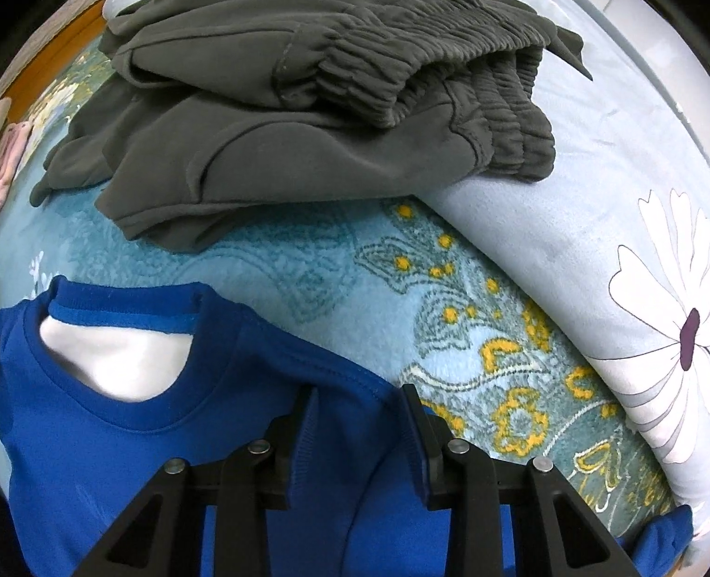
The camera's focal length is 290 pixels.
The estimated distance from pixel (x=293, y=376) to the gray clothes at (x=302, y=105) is 11.3 cm.
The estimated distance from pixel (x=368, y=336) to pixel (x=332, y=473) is 7.2 cm.
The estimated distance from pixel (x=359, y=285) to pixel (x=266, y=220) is 6.8 cm.
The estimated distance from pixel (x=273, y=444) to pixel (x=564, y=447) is 18.7 cm.
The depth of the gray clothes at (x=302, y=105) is 9.2 cm.
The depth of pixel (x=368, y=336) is 15.0 cm.
